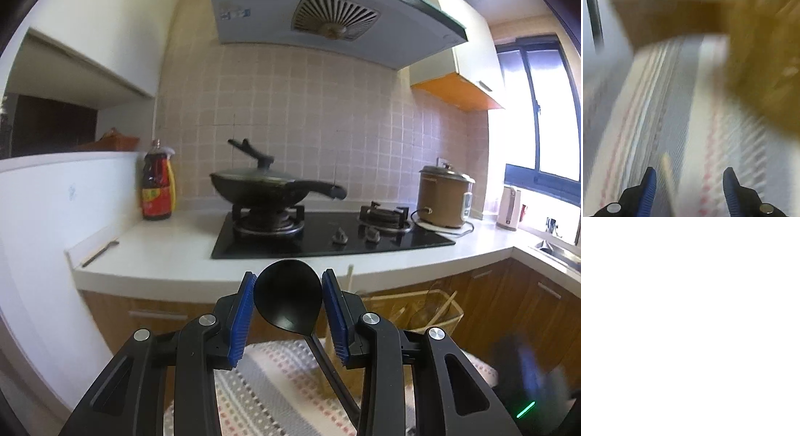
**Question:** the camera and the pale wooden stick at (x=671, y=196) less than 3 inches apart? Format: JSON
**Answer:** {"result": false}

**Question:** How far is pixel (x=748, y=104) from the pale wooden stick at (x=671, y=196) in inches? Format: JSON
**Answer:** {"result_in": 5.3}

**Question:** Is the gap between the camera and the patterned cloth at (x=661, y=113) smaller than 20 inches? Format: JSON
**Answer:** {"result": true}

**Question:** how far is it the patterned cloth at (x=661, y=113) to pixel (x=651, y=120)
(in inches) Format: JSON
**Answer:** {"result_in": 0.7}

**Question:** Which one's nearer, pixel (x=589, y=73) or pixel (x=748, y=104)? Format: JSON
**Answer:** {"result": "pixel (x=748, y=104)"}

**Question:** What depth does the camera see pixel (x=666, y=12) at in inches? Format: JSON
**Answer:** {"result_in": 17.4}

